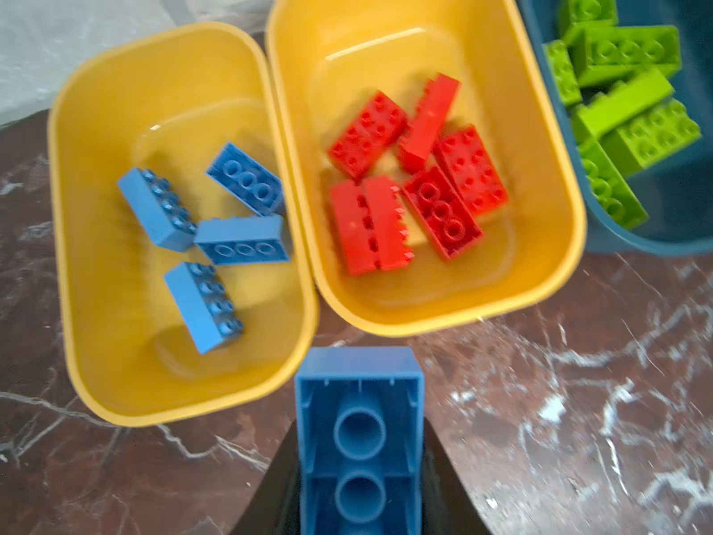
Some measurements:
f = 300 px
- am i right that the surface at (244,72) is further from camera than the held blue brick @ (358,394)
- Yes.
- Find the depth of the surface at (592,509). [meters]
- Close to 0.21 m.
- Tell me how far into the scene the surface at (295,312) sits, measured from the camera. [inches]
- Somewhere near 10 in.
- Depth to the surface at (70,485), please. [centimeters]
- I'd estimate 25 cm.
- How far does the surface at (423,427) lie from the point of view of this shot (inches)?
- About 3 in from the camera.
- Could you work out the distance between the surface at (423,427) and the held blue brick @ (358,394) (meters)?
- I'd say 0.02 m.
